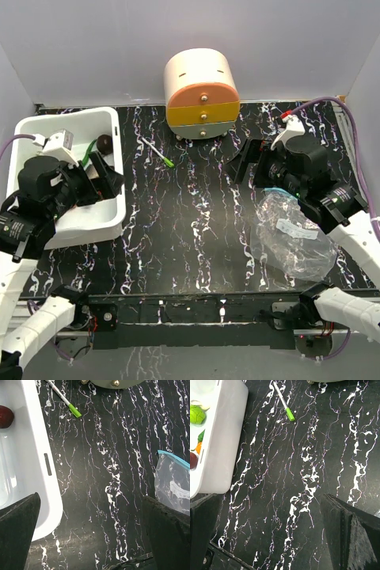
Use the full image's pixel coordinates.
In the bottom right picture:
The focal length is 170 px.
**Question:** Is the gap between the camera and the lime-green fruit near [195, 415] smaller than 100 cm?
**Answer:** Yes

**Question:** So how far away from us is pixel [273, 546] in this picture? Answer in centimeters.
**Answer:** 43.4 cm

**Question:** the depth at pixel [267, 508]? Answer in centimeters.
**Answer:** 46.5 cm

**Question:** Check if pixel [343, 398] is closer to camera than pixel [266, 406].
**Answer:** Yes

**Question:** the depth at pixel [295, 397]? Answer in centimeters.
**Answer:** 49.7 cm

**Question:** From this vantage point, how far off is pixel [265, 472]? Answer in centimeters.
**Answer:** 49.1 cm

